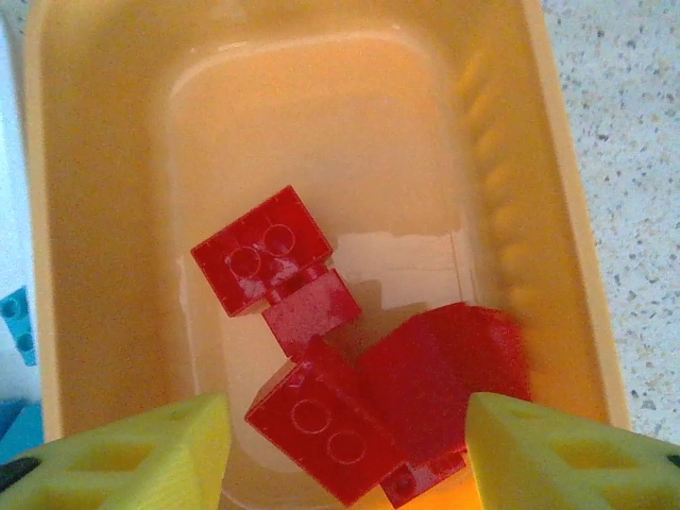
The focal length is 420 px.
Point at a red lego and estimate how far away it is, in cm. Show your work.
Position in the image: (310, 409)
Edge pixels: (279, 373), (384, 478)
Size in pixels = sqrt((384 - 279)^2 + (478 - 373)^2) = 148 px
Physical size ≈ 4.8 cm
Depth = focal length * physical size / size in pixels = 420 * 4.8 / 148 = 13.6 cm
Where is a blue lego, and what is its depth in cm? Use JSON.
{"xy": [15, 305], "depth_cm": 17.4}
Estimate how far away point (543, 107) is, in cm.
12.4
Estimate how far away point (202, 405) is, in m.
0.082
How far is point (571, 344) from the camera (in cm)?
12.7
